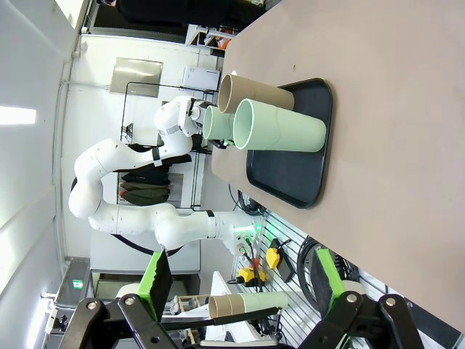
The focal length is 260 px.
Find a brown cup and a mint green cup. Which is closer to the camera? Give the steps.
Brown cup: at (236, 89), depth ≈ 50.8 cm
Mint green cup: at (264, 126), depth ≈ 40.9 cm
Comparison: 40.9 < 50.8
Closer to the camera: mint green cup
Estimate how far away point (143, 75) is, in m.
3.804
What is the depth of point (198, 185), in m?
4.398
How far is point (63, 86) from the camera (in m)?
3.250
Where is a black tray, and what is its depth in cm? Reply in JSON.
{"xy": [291, 176], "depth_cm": 57.7}
